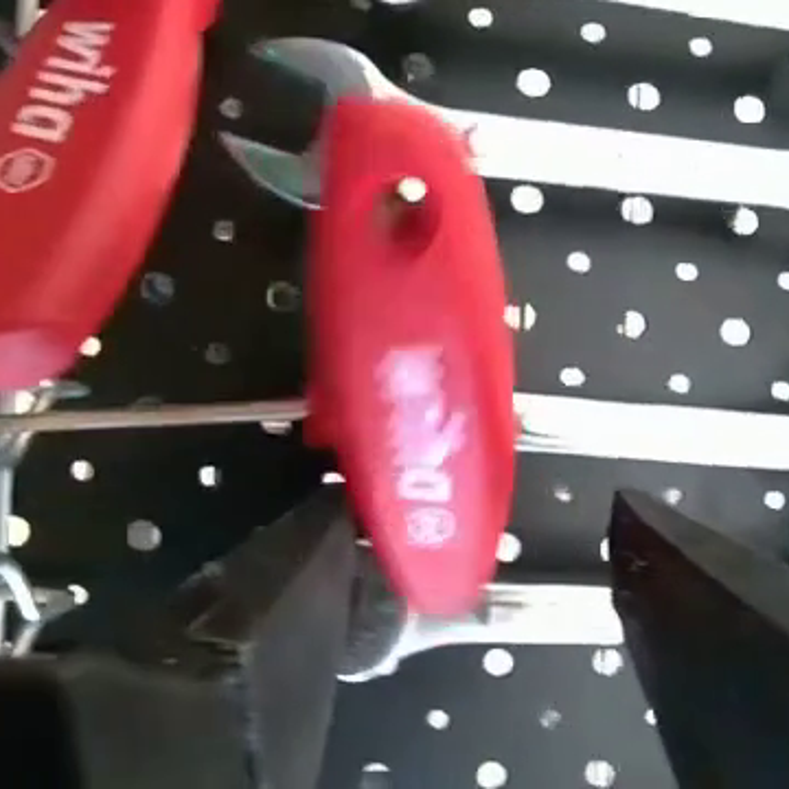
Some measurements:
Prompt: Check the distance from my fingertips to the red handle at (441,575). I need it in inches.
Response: 0.4 inches

